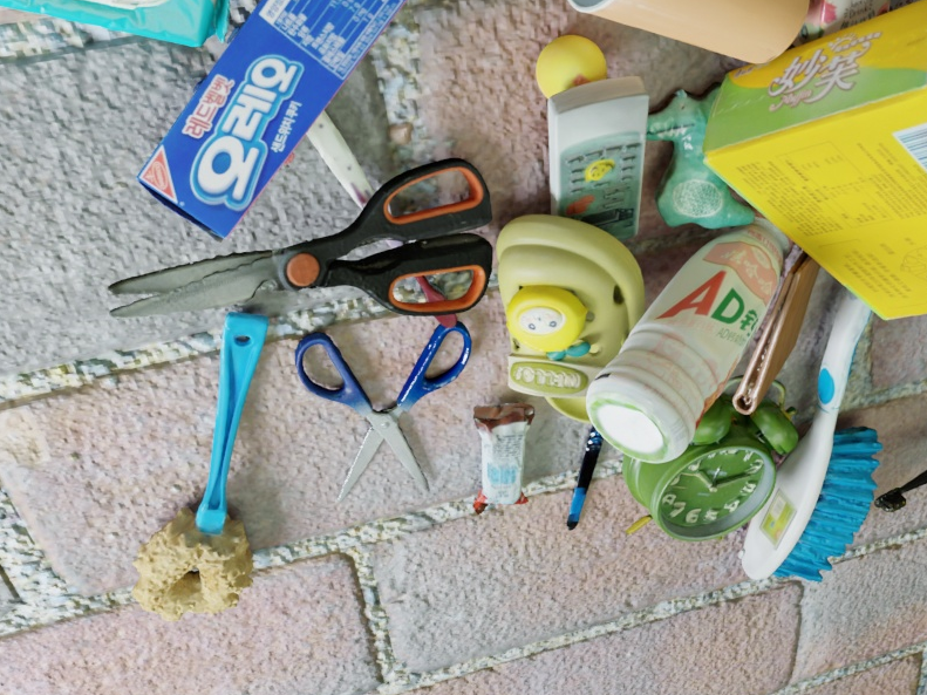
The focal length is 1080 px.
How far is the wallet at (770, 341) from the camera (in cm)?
74.6
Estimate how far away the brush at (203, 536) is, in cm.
71.0
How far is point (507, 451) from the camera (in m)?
0.773
